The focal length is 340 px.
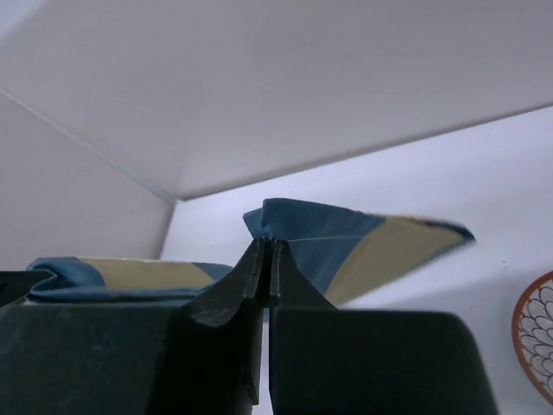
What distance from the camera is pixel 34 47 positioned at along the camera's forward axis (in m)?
0.59

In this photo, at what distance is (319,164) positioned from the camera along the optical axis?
2.675ft

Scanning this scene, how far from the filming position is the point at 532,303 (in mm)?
463

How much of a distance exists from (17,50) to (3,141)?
0.20 metres

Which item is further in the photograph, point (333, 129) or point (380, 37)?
point (333, 129)

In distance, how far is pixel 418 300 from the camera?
0.55 meters

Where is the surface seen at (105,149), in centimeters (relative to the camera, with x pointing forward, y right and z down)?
(83.3, -44.2, -13.8)

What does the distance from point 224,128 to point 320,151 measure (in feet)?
0.72

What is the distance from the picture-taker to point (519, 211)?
0.54m

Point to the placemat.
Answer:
(320, 229)

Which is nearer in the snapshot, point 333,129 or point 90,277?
point 90,277

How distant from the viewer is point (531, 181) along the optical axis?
1.819ft

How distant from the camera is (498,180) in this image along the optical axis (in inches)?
22.94

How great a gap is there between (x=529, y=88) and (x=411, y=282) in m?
0.40

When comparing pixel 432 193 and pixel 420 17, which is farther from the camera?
pixel 432 193

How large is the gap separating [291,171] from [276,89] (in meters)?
0.26

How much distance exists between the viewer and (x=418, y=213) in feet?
2.04

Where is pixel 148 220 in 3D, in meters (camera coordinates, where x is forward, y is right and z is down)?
(0.961, -0.387, 0.043)
